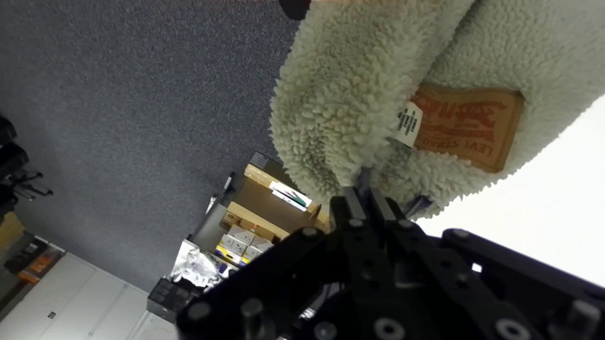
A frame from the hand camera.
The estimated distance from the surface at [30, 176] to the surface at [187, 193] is 2.63 m.
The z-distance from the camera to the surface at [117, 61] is 2.26 m.
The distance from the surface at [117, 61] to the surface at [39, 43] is 0.70 m.
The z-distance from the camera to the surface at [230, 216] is 2.40 m.
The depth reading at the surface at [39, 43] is 2.42 m.
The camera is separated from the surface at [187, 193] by 3.18 m.
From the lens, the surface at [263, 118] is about 2.17 m away.
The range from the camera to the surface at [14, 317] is 5.33 m.
